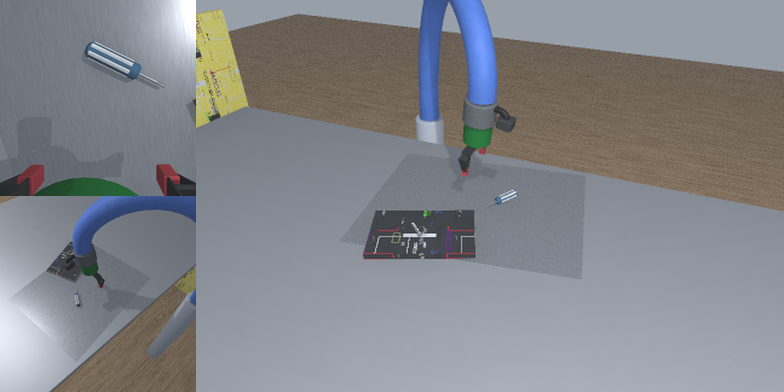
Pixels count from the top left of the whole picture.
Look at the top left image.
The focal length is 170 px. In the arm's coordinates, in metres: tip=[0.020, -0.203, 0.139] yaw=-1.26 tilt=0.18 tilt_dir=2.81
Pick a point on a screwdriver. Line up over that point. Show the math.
Screwdriver: pixel (116, 62)
Spot straight below the gripper: (111, 133)
Gap right in the image ≈ 0.007 m
Gap up in the image ≈ 0.086 m
Image right, in the arm's axes = (cos(yaw), sin(yaw)) = (cos(-1.26), sin(-1.26)) = (0.306, -0.952)
Image up, in the arm's axes = (-sin(yaw), cos(yaw)) = (0.952, 0.306)
Move = gap right × image right + gap up × image up = 0.007 × (0.306, -0.952) + 0.086 × (0.952, 0.306) = (0.084, 0.020) m
Target = tip + move = (0.020, -0.203) + (0.084, 0.020) = (0.104, -0.183) m
Length of the move = √(0.084² + 0.020²) = 0.086 m
Lined up already (within 0.02 m)? 0.086 ≥ 0.02, so no
